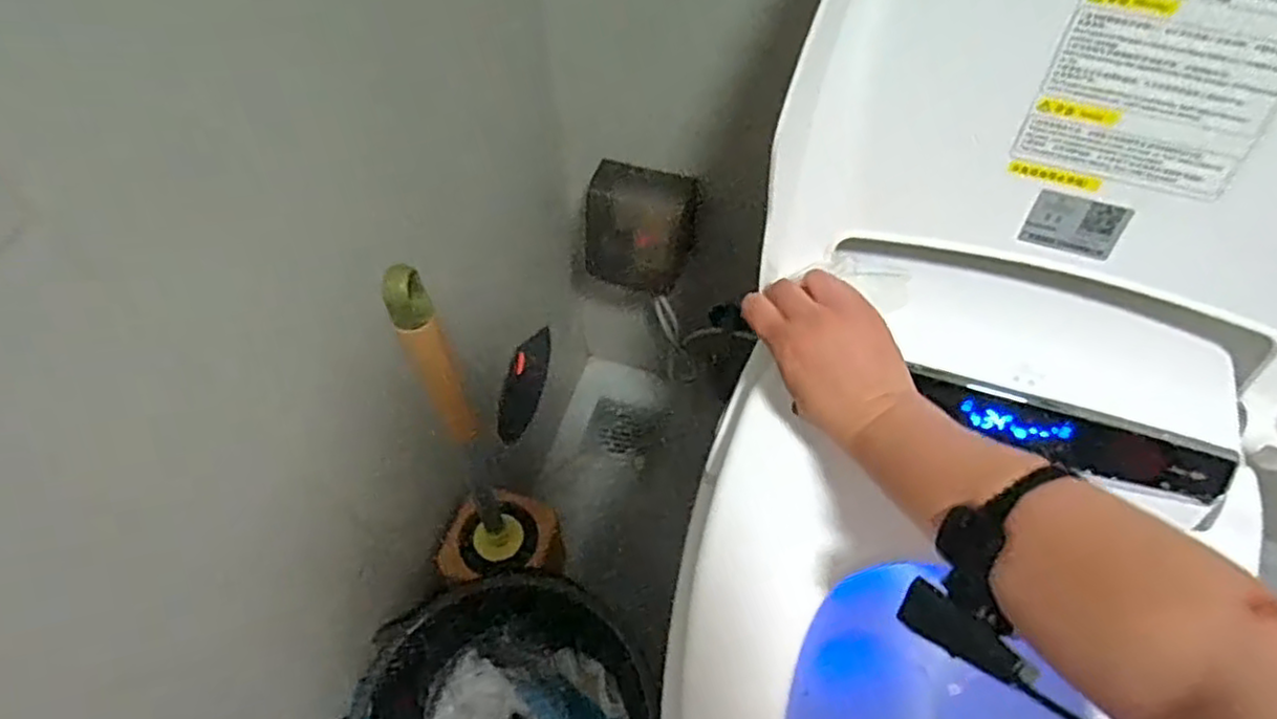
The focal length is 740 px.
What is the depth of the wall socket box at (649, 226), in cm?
80.0
